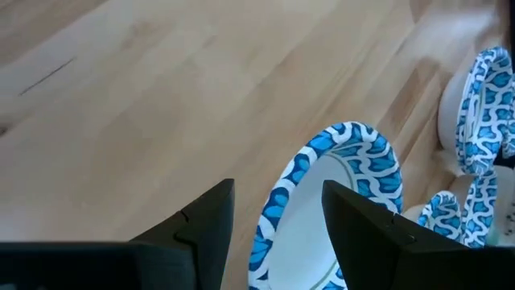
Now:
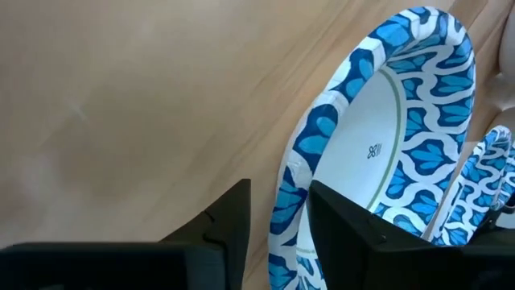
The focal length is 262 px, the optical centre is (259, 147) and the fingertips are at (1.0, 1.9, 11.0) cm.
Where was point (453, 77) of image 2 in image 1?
[380, 159]
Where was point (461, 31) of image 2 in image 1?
[373, 133]
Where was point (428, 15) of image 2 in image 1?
[344, 129]
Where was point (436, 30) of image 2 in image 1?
[352, 136]
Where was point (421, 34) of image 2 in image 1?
[341, 140]
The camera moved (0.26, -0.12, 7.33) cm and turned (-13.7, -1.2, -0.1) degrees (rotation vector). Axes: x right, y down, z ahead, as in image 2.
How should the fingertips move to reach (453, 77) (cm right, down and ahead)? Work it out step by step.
Match in image 1: (380, 159)
Lens distortion: small
Corrected for the turn = (380, 159) rotated by (13.7, 1.2, 0.1) degrees = (389, 96)
Parallax in x = 389 - 453 = -64 px
Pixels from centre = 389 - 259 = 130 px
Depth = (focal length * move right - pixels from centre * move ahead) / parallax = (262 * 0.26 - 130 * 7.33) / (-64) = (68.12 - 952.9) / (-64) = -884.78 / (-64) = 13.8 cm
Right of the camera ~ 10.4 cm
Down from the camera ~ -3.7 cm
From the fingertips = (right, down, depth) - fingertips = (10.4, -3.7, 13.8) - (1.0, 1.9, 11.0) = (9.4, -5.6, 2.8) cm
Is that point where the fingertips would close? no
